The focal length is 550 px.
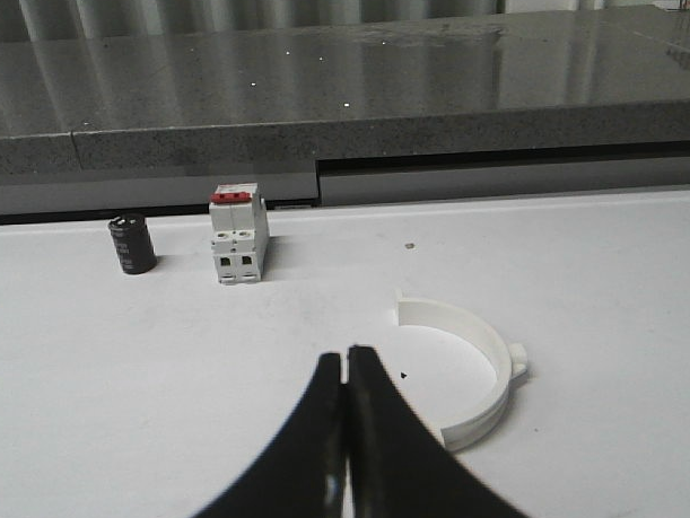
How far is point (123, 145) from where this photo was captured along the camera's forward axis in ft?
1.776

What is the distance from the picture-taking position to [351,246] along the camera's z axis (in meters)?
0.515

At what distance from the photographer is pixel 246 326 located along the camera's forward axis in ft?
1.378

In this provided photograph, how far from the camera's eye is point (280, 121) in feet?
1.772

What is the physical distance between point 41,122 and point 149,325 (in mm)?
296

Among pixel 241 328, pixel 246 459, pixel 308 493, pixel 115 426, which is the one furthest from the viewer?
pixel 241 328

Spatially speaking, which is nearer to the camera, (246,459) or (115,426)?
(246,459)

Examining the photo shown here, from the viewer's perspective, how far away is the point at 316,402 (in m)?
0.091

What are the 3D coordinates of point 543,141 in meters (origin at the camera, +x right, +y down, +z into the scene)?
(0.196, -0.116, 0.549)

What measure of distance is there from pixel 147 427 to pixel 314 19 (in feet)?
2.902

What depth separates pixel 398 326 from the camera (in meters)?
0.411

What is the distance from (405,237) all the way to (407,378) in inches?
7.40

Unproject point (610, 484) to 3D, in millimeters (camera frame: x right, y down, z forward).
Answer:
(135, 115, 290)

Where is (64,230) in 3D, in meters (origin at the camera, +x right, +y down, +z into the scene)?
(-0.286, -0.029, 0.571)

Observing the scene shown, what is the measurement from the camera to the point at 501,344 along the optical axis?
1.164ft

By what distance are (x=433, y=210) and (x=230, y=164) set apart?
0.212 m

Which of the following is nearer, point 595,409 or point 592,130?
point 595,409

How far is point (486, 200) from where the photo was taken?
58.3 centimetres

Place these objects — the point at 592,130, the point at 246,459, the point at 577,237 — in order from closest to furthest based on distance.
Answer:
the point at 246,459 < the point at 577,237 < the point at 592,130

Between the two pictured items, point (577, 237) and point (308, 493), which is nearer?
point (308, 493)

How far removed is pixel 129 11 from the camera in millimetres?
1029

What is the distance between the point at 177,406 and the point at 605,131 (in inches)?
18.15

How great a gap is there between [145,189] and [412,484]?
21.78 inches
